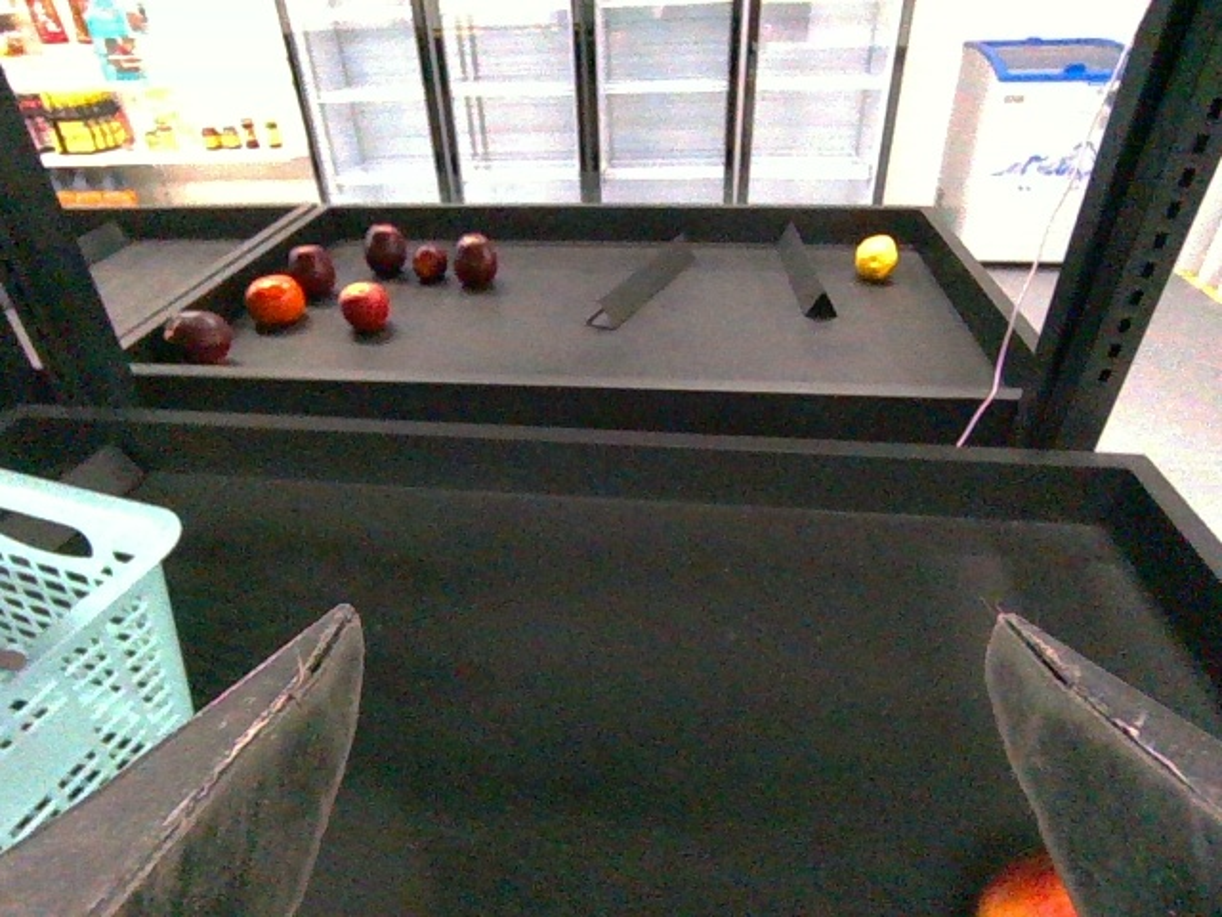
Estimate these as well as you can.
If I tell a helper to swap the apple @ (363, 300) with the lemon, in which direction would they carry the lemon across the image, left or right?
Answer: left
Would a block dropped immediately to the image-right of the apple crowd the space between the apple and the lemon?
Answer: yes
